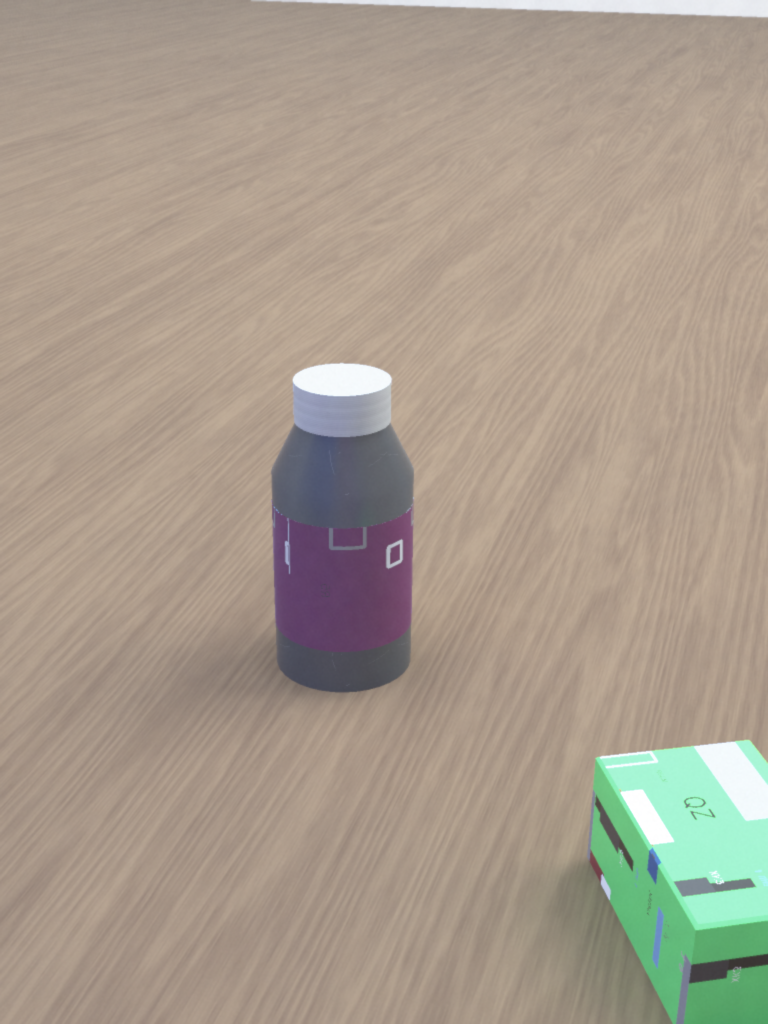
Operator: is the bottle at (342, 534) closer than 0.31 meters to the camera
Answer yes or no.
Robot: no
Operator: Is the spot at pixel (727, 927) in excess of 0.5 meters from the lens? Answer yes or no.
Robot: no
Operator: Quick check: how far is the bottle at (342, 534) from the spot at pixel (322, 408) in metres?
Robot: 0.039 meters
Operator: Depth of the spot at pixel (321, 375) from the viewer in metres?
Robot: 0.421 meters
